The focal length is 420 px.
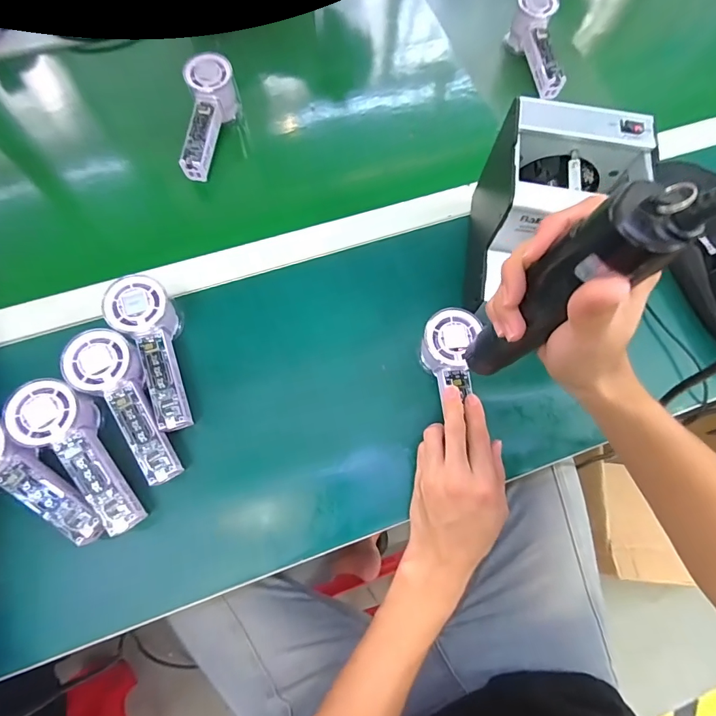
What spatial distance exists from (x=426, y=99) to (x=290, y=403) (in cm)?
47.4

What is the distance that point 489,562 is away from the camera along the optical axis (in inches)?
21.86

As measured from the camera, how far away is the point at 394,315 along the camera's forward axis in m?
0.458

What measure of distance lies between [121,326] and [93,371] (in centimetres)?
4.7

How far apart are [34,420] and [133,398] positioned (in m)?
0.076

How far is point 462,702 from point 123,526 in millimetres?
364

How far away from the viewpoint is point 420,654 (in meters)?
0.339

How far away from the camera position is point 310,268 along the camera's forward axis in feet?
1.558

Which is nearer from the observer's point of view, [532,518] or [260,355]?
[260,355]

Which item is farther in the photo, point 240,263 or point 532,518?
point 532,518

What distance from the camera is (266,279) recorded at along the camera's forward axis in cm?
46.7

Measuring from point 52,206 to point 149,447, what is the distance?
2.310 feet

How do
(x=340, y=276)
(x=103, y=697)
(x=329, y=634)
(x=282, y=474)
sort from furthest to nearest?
(x=103, y=697) > (x=329, y=634) > (x=340, y=276) > (x=282, y=474)

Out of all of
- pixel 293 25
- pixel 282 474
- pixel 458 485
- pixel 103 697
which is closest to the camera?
pixel 458 485

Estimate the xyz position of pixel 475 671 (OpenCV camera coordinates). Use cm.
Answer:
(13.5, 36.0, 47.8)

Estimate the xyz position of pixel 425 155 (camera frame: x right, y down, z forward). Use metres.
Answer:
(0.092, -0.275, 0.565)

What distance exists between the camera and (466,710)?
39.5 cm

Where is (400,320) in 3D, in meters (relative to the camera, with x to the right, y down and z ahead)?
(0.046, -0.041, 0.456)

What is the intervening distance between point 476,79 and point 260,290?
520 millimetres

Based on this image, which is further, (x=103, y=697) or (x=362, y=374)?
(x=103, y=697)

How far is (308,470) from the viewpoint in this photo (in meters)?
0.410

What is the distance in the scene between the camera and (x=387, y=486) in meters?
0.403

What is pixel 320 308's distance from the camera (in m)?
0.464
